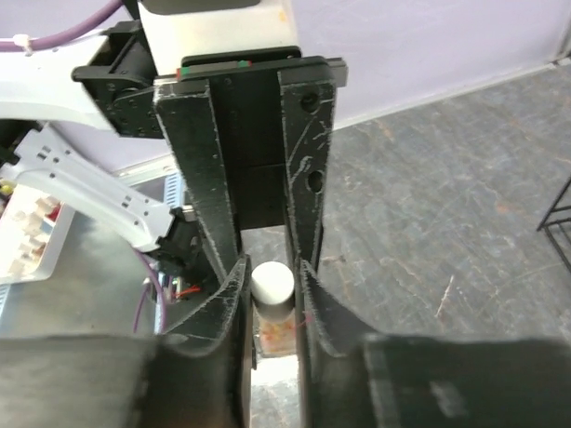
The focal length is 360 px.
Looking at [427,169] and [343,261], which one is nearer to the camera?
[343,261]

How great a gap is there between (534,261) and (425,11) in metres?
0.447

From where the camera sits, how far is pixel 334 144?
0.713 m

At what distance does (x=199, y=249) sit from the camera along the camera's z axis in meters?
0.549

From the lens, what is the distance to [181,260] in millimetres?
521

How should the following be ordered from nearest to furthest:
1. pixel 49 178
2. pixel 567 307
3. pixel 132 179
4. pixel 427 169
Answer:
pixel 49 178, pixel 567 307, pixel 427 169, pixel 132 179

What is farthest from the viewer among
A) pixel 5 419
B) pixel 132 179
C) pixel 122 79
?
pixel 132 179

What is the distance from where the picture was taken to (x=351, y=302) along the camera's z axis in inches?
21.02

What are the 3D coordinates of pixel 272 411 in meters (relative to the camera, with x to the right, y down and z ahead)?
(-0.017, 0.265, 0.480)

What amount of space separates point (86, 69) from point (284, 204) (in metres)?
0.175

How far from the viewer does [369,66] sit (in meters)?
0.703

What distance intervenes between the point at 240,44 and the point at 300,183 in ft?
0.201

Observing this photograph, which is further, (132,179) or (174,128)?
(132,179)

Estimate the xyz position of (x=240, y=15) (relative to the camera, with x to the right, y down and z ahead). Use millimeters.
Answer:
(-17, -76, 138)

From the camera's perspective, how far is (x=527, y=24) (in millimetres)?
676

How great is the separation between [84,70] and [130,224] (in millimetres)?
258

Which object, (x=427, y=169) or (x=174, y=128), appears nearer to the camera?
(x=174, y=128)

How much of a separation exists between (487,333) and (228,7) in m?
0.493

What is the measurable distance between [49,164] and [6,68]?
0.153 m

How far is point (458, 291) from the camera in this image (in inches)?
19.85

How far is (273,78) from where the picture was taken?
144 mm

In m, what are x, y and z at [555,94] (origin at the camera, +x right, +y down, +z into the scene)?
(0.476, -0.211, 0.645)

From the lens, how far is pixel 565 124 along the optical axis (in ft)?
1.990
